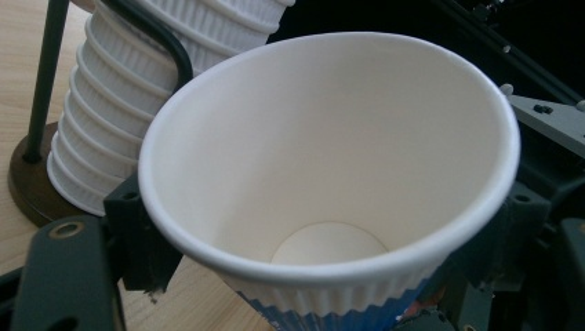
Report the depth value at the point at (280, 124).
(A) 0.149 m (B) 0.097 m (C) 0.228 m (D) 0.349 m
B
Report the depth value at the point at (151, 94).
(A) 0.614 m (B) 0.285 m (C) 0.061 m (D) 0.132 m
D
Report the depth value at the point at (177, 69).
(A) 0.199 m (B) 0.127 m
B
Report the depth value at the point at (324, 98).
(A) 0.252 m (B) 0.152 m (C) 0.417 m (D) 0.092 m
D
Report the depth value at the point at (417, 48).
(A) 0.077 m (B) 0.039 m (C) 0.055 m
A
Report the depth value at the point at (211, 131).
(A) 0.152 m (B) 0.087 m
B
